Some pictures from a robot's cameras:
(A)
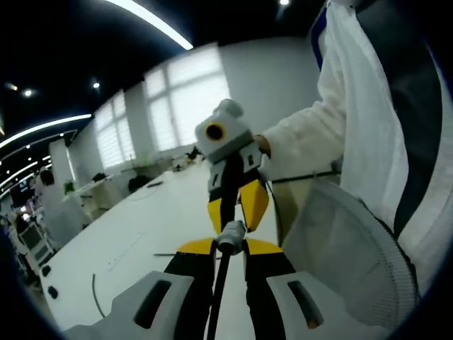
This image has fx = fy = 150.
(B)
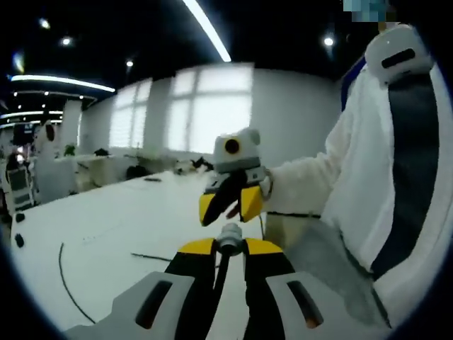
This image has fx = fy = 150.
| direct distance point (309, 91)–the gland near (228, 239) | 8.9 feet |
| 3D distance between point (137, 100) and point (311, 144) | 12.5 feet |
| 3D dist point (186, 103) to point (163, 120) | 2.0 feet |
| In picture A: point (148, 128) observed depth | 8.5 feet |
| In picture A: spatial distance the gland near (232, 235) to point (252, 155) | 0.4 feet |
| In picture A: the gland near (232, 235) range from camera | 0.4 feet |
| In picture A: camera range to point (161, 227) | 2.0 feet |
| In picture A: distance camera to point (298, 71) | 6.1 feet |
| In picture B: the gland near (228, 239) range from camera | 0.4 feet |
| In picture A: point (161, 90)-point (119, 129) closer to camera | point (161, 90) |
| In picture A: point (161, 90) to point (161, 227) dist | 8.7 feet |
